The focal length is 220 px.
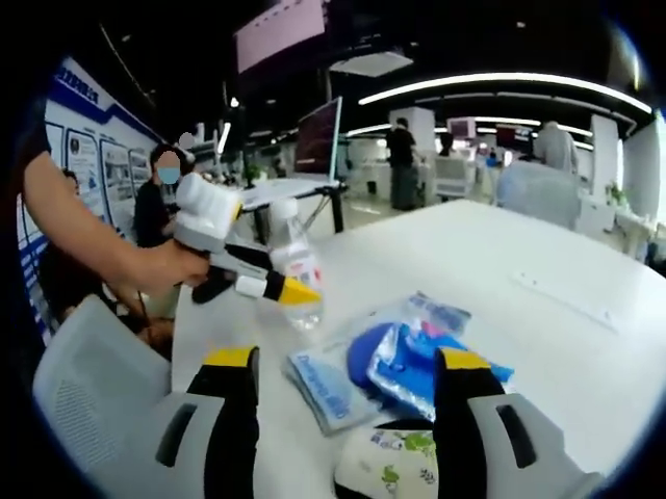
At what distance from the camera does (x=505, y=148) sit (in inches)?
89.55

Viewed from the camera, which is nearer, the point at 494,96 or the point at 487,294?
the point at 487,294

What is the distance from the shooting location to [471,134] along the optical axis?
2.479 m

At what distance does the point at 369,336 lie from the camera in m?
0.261

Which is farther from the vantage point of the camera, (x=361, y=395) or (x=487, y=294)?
(x=487, y=294)

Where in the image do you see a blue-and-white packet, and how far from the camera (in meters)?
[406,366], 0.192 meters

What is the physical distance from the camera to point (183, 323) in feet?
1.000

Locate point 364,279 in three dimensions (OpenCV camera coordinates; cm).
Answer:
(3.9, 4.8, 40.6)

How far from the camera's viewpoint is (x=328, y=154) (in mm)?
556

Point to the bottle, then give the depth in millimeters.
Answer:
(295, 260), 246 millimeters

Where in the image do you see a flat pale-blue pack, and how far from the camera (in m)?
(317, 379), 0.205 m

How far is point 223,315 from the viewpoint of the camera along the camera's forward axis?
1.080ft

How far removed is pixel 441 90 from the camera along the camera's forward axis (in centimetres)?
386.0

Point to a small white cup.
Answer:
[389, 468]

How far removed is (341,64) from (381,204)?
8.890ft

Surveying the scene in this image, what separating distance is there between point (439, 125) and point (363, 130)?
2015mm

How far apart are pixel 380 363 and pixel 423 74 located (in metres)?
4.681

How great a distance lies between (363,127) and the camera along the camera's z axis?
4730 millimetres

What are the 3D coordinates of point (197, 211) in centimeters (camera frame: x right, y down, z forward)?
(-14.4, -4.1, 18.0)

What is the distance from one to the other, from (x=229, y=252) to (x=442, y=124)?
6.101 metres

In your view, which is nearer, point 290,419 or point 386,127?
point 290,419
